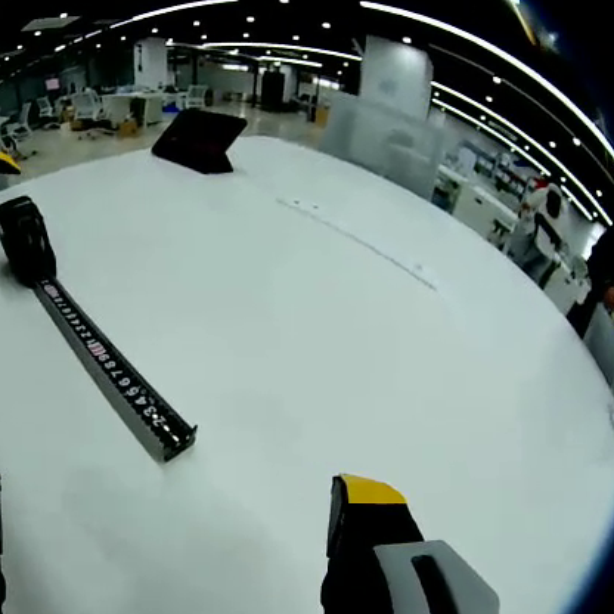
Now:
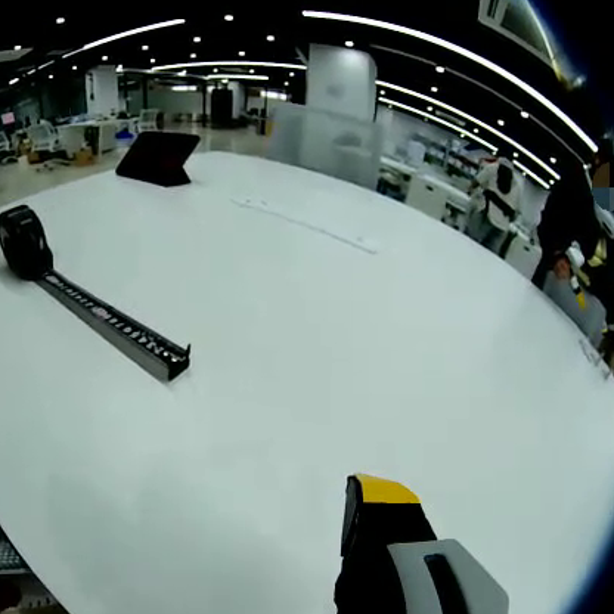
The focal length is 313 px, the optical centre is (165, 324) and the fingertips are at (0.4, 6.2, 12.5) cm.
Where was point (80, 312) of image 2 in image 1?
[74, 342]
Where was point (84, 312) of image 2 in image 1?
[79, 343]
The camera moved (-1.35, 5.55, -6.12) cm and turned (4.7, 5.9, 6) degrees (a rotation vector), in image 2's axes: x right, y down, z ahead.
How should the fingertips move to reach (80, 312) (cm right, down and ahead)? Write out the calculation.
In image 1: (74, 342)
Lens distortion: small
Without the rotation = (74, 342) rotated by (-4.7, -5.9, -6) degrees = (41, 381)
Shift in y = 381 − 312 = 69 px
Pixels from centre = 381 − 324 = 57 px
Depth = (focal length × move down − pixels from centre × move ahead) / shift = (313 × 5.55 − 57 × (-6.12)) / 69 = (1737.15 − (-348.84)) / 69 = 2085.99 / 69 = 30.2 cm
Right of the camera ≈ -8.4 cm
Down from the camera ≈ -1.2 cm
Offset = (right, down, depth) − fingertips = (-8.4, -1.2, 30.2) − (0.4, 6.2, 12.5) = (-8.8, -7.4, 17.7) cm
Between the fingers? no
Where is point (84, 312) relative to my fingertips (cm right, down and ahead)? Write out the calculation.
In image 1: (79, 343)
Lens distortion: small
Without the rotation = (79, 343) rotated by (-4.7, -5.9, -6) degrees = (46, 381)
Shift in y = 381 − 312 = 69 px
Pixels from centre = 381 − 324 = 57 px
Depth = (focal length × move down − pixels from centre × move ahead) / shift = (313 × 5.55 − 57 × (-6.12)) / 69 = (1737.15 − (-348.84)) / 69 = 2085.99 / 69 = 30.2 cm
Right of the camera = (x − centre x) × depth / focal length = (84 − 165) × 30.2 / 313 = -7.8 cm
Down from the camera = (y − centre y) × depth / focal length = (312 − 324) × 30.2 / 313 = -1.2 cm
Offset = (right, down, depth) − fingertips = (-7.8, -1.2, 30.2) − (0.4, 6.2, 12.5) = (-8.2, -7.4, 17.7) cm
Between the fingers? no
